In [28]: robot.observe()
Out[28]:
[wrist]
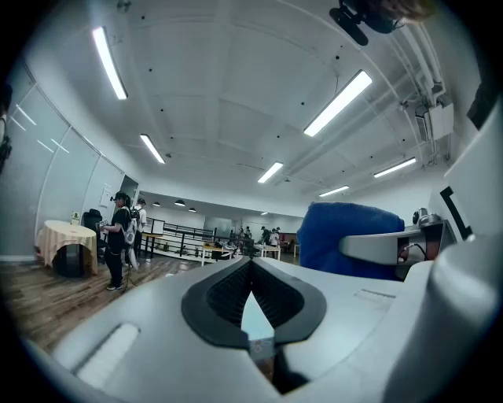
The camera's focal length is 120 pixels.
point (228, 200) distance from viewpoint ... 4.5 meters
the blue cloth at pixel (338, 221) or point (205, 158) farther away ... point (205, 158)
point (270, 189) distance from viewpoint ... 5.2 meters
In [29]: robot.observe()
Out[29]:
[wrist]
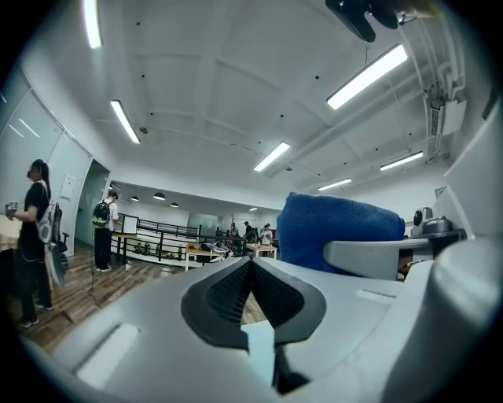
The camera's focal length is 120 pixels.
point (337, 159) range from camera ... 3.1 meters
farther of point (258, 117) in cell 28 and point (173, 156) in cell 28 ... point (173, 156) in cell 28
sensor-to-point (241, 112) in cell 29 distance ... 2.3 meters
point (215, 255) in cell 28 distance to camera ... 4.2 meters
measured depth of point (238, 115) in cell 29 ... 2.4 meters
